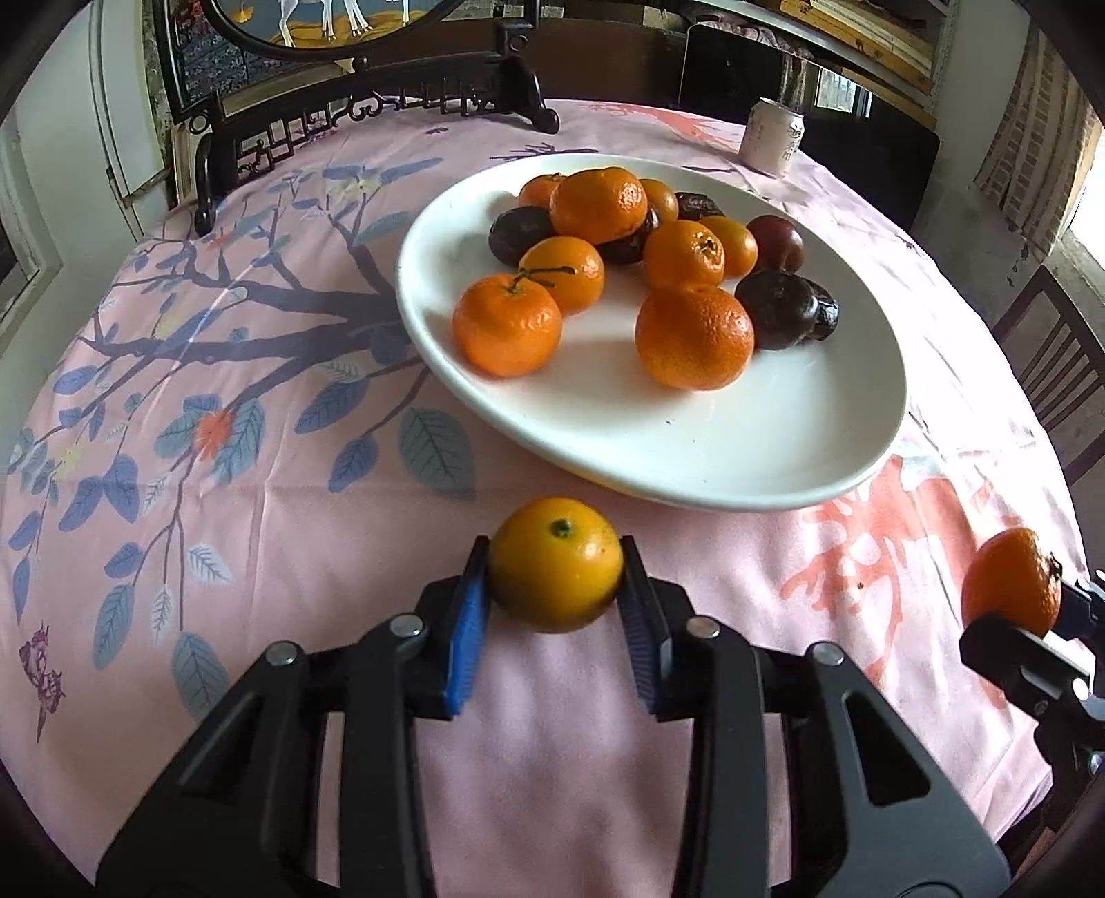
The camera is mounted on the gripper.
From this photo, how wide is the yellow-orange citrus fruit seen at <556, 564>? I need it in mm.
33 millimetres
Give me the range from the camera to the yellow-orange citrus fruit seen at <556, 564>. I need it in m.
0.094 metres
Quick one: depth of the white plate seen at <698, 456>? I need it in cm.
14.9 centimetres
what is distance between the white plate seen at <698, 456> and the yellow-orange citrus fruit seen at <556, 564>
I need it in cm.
7.9 centimetres
